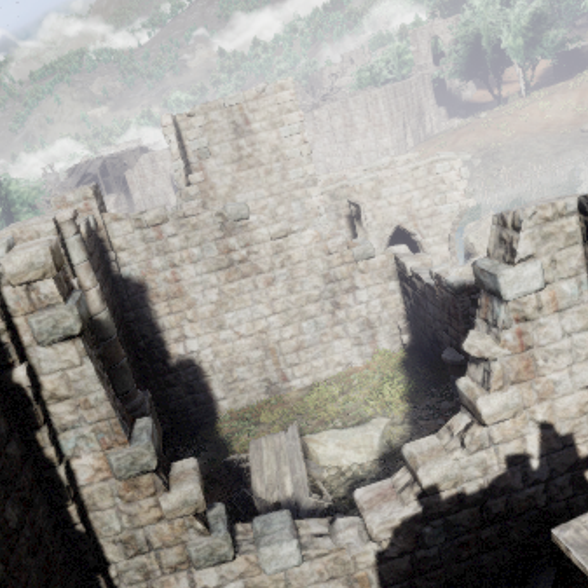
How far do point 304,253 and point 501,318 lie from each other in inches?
365

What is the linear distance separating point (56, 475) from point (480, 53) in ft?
199

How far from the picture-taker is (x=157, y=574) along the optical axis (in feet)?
30.1

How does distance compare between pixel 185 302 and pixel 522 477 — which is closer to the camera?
pixel 522 477

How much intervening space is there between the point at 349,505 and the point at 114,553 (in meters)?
6.09

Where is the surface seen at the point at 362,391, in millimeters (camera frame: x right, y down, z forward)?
(1921, 2863, 17475)

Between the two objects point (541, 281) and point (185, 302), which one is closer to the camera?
point (541, 281)

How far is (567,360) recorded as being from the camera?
377 inches

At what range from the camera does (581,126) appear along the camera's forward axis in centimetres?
4790

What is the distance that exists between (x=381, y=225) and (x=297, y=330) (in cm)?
747

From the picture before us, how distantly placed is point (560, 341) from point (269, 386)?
10.9 meters

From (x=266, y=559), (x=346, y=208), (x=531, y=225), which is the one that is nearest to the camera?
(x=531, y=225)

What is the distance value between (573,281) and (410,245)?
1835 cm

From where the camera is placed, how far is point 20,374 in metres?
7.58

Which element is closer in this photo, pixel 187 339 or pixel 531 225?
pixel 531 225

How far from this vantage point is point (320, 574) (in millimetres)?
9727

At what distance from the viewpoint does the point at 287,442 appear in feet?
48.2

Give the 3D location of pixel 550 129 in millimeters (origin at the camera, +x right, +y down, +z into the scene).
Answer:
(21177, -13982, 48964)

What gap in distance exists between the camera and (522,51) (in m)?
54.3

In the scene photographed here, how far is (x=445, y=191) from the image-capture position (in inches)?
920

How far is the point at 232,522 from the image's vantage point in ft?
45.8

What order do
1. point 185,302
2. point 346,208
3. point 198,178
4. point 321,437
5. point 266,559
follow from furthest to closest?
point 346,208 > point 198,178 > point 185,302 > point 321,437 > point 266,559

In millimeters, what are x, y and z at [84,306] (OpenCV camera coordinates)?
(-3265, 179, 8346)
